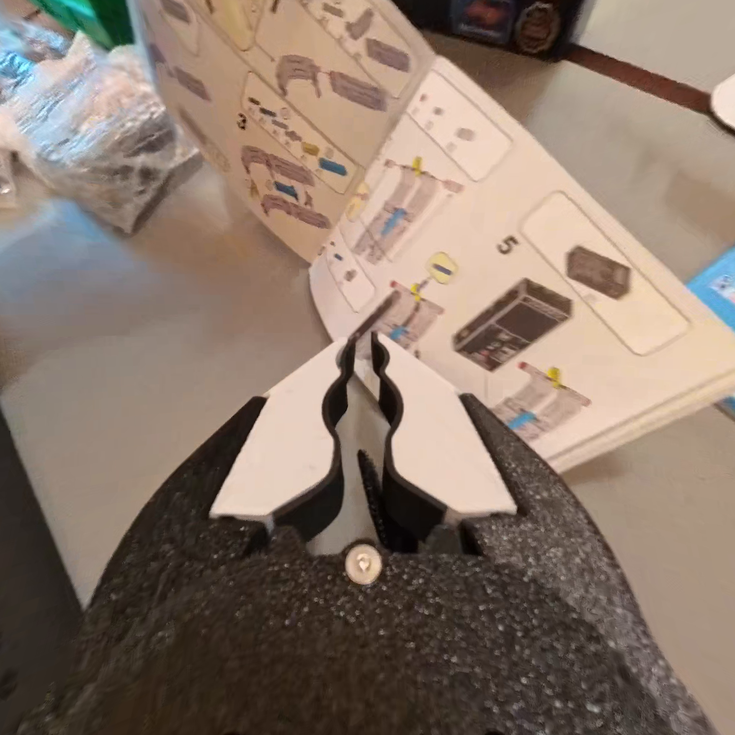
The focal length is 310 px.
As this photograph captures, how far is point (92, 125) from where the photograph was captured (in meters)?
0.230

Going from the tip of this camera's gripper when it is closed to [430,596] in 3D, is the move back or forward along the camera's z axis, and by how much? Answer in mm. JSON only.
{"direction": "back", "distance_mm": 105}

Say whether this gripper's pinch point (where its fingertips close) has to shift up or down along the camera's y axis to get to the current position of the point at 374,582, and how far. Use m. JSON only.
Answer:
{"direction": "down", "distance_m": 0.050}

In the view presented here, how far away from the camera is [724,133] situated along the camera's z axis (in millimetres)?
209

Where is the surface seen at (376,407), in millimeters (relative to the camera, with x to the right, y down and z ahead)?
(6, 24, 182)

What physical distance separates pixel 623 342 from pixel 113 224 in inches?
13.43

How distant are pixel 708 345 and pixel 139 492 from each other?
0.274m

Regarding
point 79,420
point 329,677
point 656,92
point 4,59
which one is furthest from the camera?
point 4,59

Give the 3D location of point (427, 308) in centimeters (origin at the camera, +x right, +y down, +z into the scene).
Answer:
(3.0, -2.9, 15.3)

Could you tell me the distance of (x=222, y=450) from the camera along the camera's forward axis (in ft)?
0.252

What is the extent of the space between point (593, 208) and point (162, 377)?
24.8 centimetres

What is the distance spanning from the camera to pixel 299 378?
0.336 ft

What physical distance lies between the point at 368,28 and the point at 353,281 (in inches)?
4.27

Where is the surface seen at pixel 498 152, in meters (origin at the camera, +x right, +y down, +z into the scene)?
(0.054, -0.089, 0.127)

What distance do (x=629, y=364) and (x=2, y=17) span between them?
2.656 ft

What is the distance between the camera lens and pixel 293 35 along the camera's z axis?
0.143 metres

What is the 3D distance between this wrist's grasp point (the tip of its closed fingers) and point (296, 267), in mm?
104

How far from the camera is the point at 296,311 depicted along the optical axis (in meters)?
0.211

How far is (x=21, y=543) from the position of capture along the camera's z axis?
0.569 feet

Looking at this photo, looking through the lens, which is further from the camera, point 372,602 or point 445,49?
point 445,49

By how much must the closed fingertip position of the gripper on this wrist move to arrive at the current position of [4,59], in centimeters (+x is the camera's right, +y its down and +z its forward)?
(-38.7, -31.4, 17.7)

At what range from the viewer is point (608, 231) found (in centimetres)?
10.8

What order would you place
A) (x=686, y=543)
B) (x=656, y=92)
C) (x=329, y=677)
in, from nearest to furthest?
1. (x=329, y=677)
2. (x=686, y=543)
3. (x=656, y=92)

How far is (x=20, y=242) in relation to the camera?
270 mm

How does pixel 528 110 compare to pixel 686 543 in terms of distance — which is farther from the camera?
pixel 528 110

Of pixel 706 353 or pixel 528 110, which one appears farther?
pixel 528 110

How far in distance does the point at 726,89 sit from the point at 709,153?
5.8 cm
